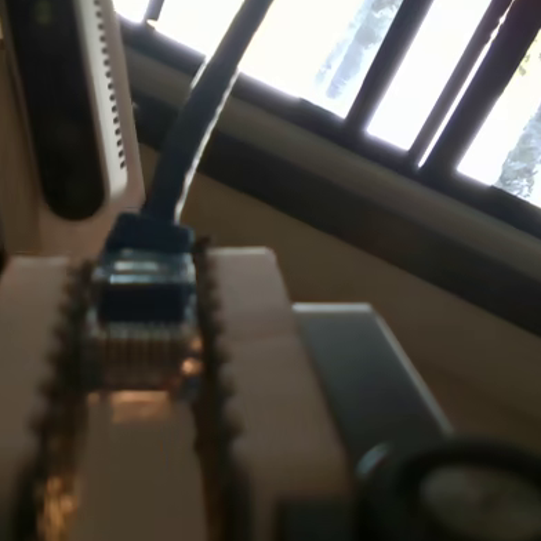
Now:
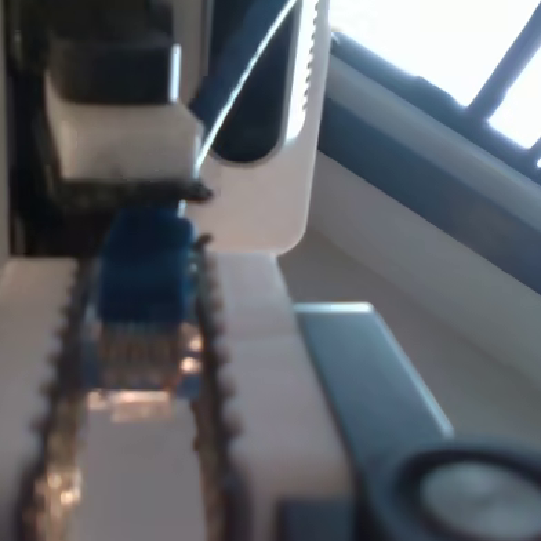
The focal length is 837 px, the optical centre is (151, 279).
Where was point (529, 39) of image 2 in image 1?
[392, 48]
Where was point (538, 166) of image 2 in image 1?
[419, 166]
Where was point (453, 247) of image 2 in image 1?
[354, 254]
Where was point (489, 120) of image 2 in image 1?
[367, 129]
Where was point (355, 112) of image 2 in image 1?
[242, 137]
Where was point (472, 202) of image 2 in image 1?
[365, 208]
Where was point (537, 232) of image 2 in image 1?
[428, 228]
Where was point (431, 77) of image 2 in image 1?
[308, 96]
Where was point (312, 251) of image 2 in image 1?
hidden
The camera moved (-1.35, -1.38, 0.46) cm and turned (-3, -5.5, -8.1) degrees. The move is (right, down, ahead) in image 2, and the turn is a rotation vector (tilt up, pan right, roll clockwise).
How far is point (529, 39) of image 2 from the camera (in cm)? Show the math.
In image 1: (392, 48)
Lens distortion: small
Corrected for the turn = (392, 48) rotated by (3, 5.5, 8.1) degrees = (521, 35)
Parallax in x = 521 - 529 = -8 px, too small to triangulate
Estimated depth ~ 227.5 cm
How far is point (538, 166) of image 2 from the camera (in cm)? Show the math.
In image 1: (419, 166)
Lens distortion: small
Corrected for the turn = (419, 166) rotated by (3, 5.5, 8.1) degrees = (530, 163)
Parallax in x = 530 - 538 = -8 px, too small to triangulate
Estimated depth ~ 248.9 cm
